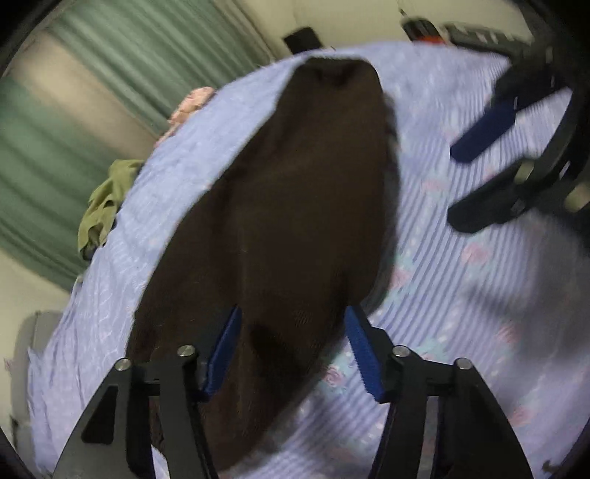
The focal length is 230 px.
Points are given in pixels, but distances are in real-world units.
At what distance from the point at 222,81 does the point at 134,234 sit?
2054mm

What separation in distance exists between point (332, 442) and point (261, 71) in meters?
1.083

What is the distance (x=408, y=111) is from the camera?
0.705ft

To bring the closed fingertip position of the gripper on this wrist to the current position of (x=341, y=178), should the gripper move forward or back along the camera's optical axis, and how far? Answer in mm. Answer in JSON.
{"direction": "forward", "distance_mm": 35}

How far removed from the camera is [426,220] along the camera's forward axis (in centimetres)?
15.4

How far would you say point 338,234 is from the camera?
14.6 cm

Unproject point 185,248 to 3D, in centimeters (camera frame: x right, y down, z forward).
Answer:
(-9.5, -0.2, 18.6)

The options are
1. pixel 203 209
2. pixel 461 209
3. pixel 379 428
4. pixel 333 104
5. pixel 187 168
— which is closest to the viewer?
pixel 461 209

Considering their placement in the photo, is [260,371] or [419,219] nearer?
[260,371]

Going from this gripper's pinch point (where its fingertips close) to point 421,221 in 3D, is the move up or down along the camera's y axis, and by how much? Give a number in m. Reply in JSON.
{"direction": "up", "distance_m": 0.058}

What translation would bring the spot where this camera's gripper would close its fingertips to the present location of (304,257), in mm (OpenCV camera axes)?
(8, -30, 14)

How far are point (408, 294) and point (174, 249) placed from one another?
198mm

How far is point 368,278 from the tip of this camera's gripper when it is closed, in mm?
53

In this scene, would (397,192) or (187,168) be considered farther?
(187,168)

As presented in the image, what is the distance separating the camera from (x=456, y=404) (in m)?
0.043

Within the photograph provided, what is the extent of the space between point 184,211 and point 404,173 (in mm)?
330

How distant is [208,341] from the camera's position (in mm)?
77

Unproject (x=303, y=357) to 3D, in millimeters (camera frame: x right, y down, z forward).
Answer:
(7, 65, 125)

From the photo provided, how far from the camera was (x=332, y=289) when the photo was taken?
133 mm

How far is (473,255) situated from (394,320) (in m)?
0.075

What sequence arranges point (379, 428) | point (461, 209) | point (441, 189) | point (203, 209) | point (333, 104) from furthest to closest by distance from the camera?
1. point (333, 104)
2. point (203, 209)
3. point (441, 189)
4. point (379, 428)
5. point (461, 209)

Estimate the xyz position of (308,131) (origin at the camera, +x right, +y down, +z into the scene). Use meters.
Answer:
(0.019, -0.134, 0.229)

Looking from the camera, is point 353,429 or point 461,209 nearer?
point 461,209

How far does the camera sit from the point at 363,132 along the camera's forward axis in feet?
0.596

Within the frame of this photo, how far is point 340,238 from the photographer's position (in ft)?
0.474

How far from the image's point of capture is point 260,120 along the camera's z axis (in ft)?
1.264

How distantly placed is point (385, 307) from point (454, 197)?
4.22 inches
